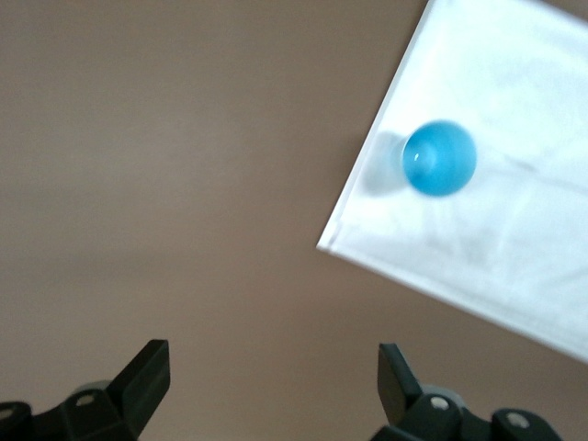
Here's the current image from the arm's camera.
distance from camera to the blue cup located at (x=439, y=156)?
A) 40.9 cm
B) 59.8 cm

A) 40.9 cm

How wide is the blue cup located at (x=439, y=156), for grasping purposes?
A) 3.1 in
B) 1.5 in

A) 3.1 in

